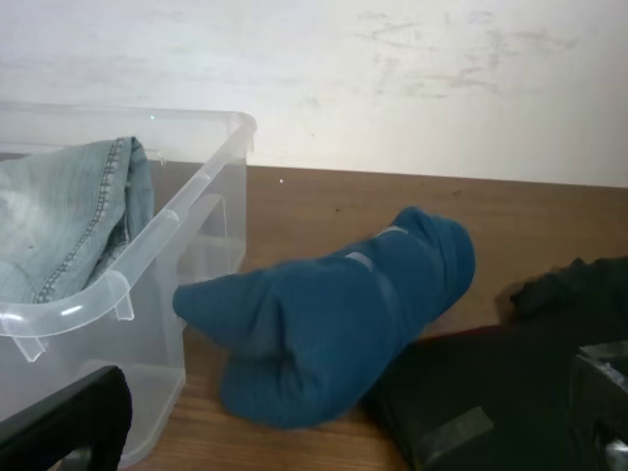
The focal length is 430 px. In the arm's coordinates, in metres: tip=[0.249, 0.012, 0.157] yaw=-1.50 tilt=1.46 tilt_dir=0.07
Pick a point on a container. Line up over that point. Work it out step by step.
Container: at (4, 352)
Where the gripper would land: below the picture
Offset right in the picture ≈ -0.142 m
Offset up in the picture ≈ 0.065 m
Picture right, in the arm's axes = (cos(yaw), sin(yaw)) = (cos(-1.50), sin(-1.50)) = (0.071, -0.997)
Picture up, in the arm's axes = (-sin(yaw), cos(yaw)) = (0.997, 0.071)
Move = offset right * picture right + offset up * picture up = -0.142 * (0.071, -0.997) + 0.065 * (0.997, 0.071) = (0.055, 0.146) m
New position = tip + move = (0.249, 0.012) + (0.055, 0.146) = (0.304, 0.158) m
Distance to move = sqrt(0.055^2 + 0.146^2) = 0.156 m
Lined up already (within 0.02 m)? 0.156 >= 0.02, so no
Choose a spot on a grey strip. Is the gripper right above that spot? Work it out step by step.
Grey strip: at (470, 424)
Where the gripper would land: below the picture
Offset right in the picture ≈ 0.073 m
Offset up in the picture ≈ 0.071 m
Picture right, in the arm's axes = (cos(yaw), sin(yaw)) = (cos(-1.50), sin(-1.50)) = (0.071, -0.997)
Picture up, in the arm's axes = (-sin(yaw), cos(yaw)) = (0.997, 0.071)
Move = offset right * picture right + offset up * picture up = 0.073 * (0.071, -0.997) + 0.071 * (0.997, 0.071) = (0.076, -0.068) m
New position = tip + move = (0.249, 0.012) + (0.076, -0.068) = (0.325, -0.056) m
Distance to move = sqrt(0.076^2 + (-0.068)^2) = 0.102 m
Lined up (within 0.02 m)? 0.102 >= 0.02, so no
